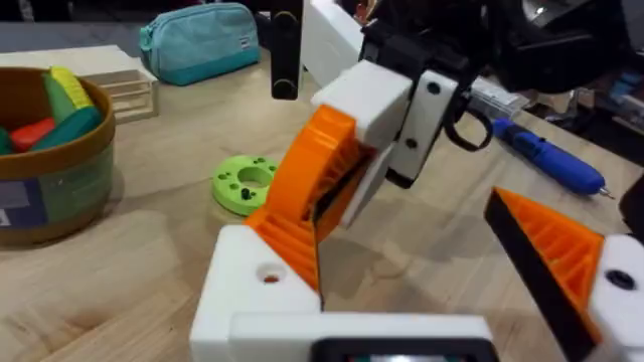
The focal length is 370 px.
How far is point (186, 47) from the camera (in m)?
0.55
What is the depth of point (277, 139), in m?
0.52
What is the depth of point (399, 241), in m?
0.41
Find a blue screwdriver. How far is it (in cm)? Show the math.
Position in the image: (565, 167)
Edge pixels: (546, 173), (561, 149)
Apparent size = √((561 - 546)² + (173 - 149)²) = 28 px
True size ≈ 4.6 cm
Distance from the camera = focal length × true size / apparent size = 370 × 4.6 / 28 = 60.8 cm
